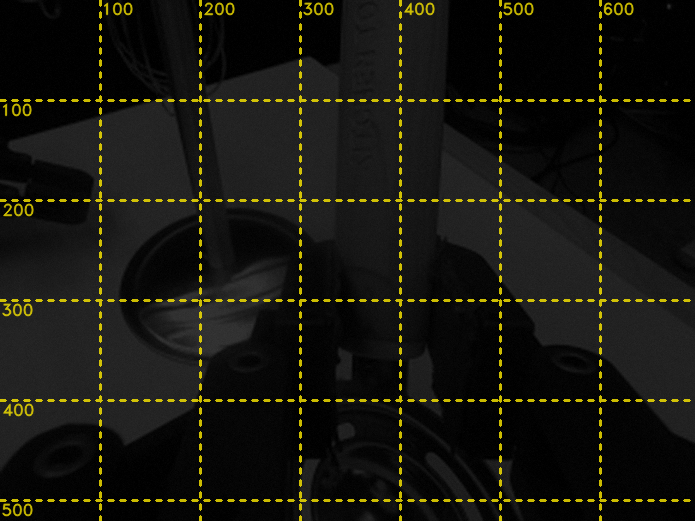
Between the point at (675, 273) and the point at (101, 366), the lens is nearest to the point at (101, 366).
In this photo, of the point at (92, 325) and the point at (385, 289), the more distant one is the point at (92, 325).
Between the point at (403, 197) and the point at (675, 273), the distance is 143 centimeters.
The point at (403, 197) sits 10 centimeters from the camera.
